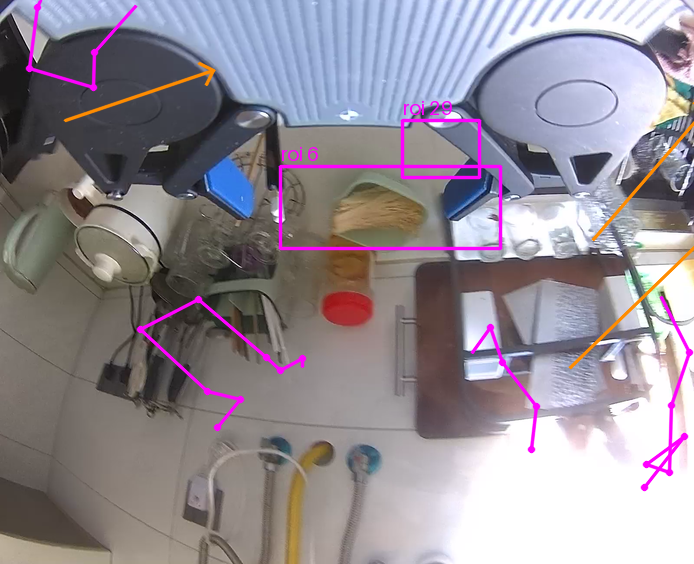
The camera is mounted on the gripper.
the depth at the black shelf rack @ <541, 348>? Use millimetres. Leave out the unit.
345

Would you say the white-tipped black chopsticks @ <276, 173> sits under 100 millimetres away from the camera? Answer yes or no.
no

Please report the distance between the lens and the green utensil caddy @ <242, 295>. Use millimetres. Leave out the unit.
632

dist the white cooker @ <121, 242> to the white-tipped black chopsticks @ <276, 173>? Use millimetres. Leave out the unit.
351

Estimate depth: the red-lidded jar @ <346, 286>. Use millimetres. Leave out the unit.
568

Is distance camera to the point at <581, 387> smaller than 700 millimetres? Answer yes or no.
yes

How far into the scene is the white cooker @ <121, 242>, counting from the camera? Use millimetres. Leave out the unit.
430

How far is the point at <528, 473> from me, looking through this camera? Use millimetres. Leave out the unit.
392

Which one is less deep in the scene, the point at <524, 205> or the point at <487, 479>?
point at <487, 479>

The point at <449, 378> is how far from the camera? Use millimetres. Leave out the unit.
488

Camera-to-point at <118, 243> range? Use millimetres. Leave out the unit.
430

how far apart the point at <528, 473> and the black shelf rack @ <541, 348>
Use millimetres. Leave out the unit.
227

